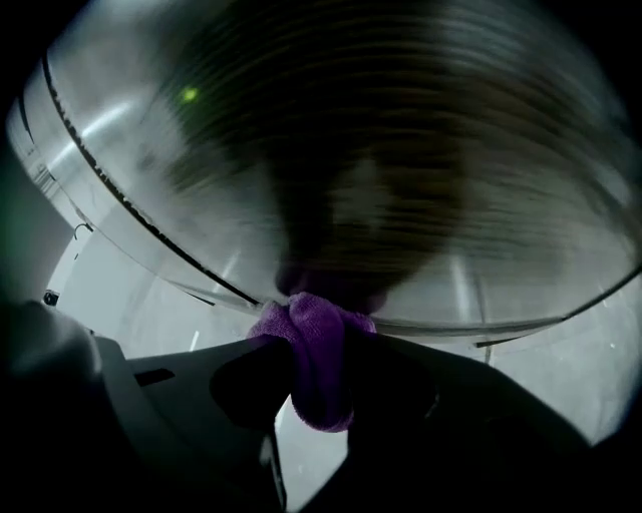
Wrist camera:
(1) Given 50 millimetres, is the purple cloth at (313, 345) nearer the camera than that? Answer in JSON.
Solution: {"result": false}
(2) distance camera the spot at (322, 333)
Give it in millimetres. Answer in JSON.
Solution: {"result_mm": 88}
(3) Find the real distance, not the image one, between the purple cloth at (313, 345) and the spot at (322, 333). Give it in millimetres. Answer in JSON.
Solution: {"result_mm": 10}
